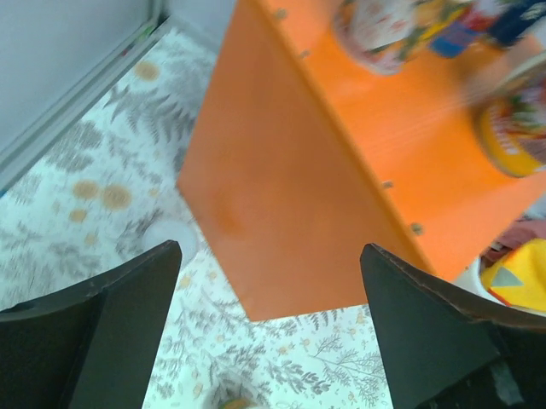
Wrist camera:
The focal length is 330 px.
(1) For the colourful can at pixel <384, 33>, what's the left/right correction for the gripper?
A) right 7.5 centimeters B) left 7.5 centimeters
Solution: A) right 7.5 centimeters
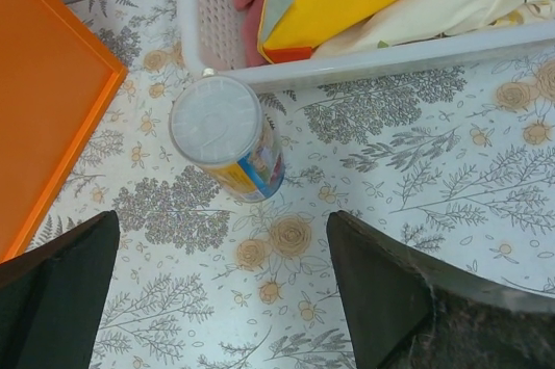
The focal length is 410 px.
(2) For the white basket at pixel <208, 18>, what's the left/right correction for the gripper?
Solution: Left 1.6 centimeters
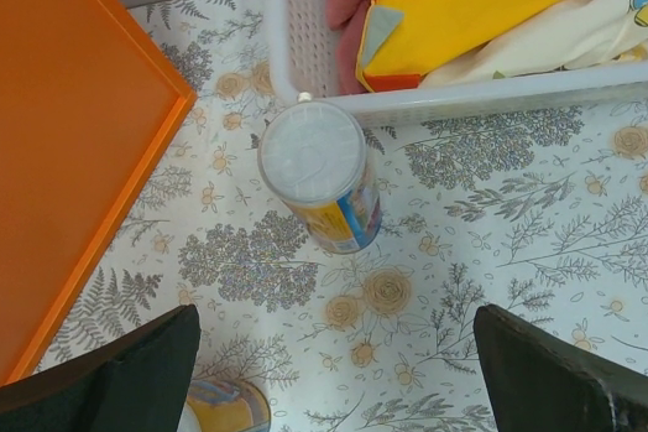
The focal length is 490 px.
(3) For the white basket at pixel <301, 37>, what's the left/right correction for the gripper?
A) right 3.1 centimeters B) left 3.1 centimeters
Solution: B) left 3.1 centimeters
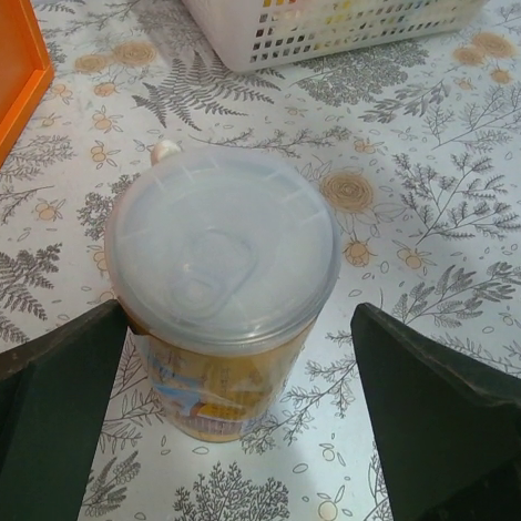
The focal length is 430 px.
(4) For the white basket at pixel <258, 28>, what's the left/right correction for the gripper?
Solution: Right 1.5 centimeters
